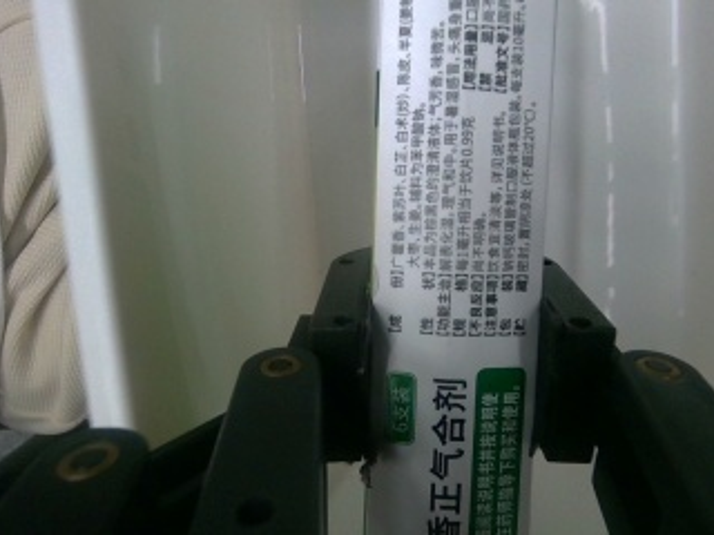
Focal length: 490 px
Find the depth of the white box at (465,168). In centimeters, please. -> 8.1
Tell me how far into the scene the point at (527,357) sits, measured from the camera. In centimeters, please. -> 8.3
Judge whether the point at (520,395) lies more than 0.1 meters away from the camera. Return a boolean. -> false
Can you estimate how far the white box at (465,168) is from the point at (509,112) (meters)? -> 0.012
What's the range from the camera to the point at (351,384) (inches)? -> 3.2
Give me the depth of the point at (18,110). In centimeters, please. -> 24.5
